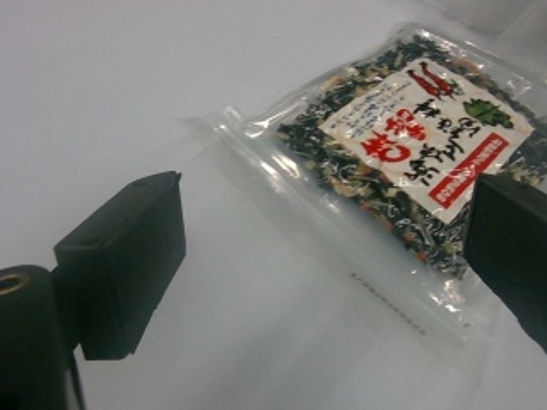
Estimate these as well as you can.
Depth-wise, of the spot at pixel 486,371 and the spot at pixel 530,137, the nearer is the spot at pixel 486,371.
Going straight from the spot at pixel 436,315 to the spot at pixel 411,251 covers 1.4 inches.
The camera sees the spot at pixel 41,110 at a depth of 9.5 inches.
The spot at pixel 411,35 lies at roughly 12.2 inches from the camera.
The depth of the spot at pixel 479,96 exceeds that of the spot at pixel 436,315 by 2.8 inches.
